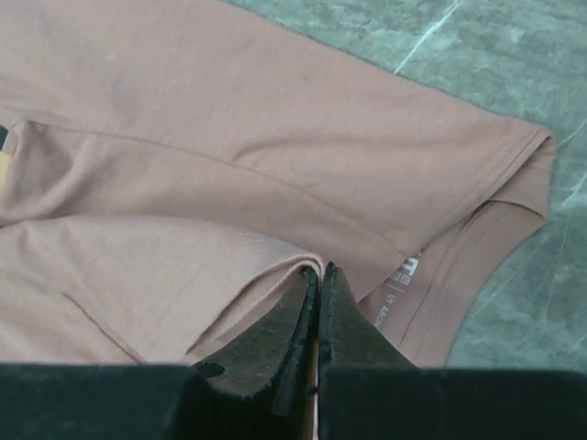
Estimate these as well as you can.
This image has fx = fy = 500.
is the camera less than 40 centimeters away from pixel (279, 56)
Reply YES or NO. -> YES
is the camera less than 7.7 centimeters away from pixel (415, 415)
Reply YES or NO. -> YES
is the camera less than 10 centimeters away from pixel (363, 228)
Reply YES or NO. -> NO
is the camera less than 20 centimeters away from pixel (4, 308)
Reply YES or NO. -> NO
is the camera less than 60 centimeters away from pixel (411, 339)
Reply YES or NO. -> YES
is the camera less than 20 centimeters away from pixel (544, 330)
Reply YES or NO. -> NO
